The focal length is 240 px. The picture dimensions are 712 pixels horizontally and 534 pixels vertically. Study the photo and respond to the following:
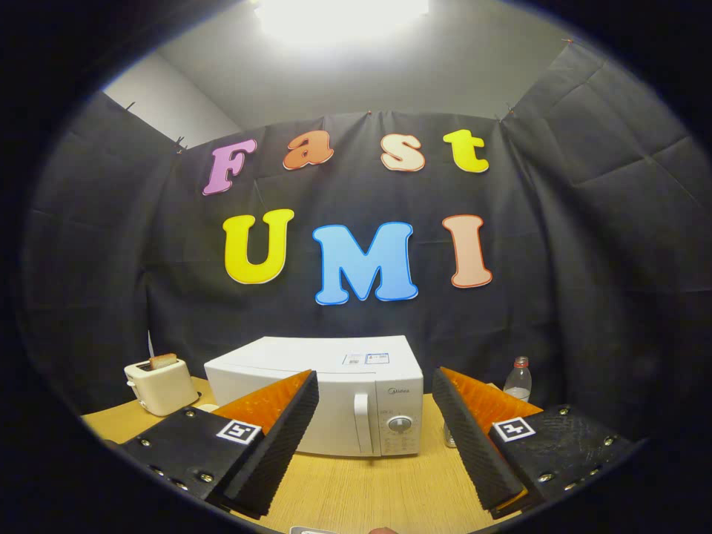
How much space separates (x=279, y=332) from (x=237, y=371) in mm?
454

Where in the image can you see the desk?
(357, 492)

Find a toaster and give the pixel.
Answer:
(160, 383)

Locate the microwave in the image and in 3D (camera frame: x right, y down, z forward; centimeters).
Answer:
[334,397], at (-3.7, 22.3, 31.5)

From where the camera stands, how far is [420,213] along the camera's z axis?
80.7 centimetres

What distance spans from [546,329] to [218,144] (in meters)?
1.712

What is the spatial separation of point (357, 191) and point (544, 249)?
0.715m

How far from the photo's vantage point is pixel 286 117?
1962 millimetres

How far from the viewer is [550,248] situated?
2.008 ft

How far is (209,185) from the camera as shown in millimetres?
922

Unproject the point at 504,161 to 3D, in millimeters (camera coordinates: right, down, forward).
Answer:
(598, -515, 776)

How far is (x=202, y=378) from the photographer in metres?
0.736

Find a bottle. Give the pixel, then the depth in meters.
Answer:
(518,379), 0.329 meters

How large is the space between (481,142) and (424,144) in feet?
0.892

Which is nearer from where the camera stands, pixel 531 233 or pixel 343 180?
pixel 531 233

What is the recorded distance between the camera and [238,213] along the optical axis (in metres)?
0.891

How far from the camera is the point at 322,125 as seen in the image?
945mm

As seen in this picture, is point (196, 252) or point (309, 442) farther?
point (196, 252)

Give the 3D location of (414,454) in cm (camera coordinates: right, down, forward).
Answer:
(10.3, 41.6, 32.2)

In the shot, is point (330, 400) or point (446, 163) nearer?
point (330, 400)

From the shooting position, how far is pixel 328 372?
0.343 metres
